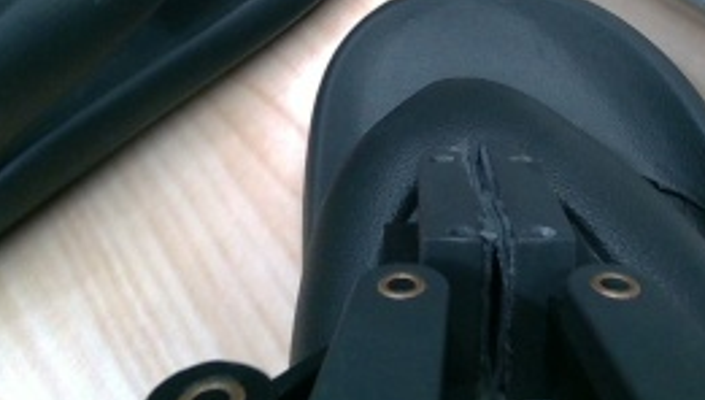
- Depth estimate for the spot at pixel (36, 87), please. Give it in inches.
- 6.6 in, roughly.
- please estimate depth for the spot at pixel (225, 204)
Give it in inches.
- Estimated at 7.4 in.
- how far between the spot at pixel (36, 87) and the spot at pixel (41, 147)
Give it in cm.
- They're about 2.1 cm apart.
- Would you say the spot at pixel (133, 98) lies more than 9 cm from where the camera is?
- yes
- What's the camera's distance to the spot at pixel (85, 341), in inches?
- Roughly 7.1 in.
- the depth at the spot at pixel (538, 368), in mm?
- Somewhere near 79 mm.
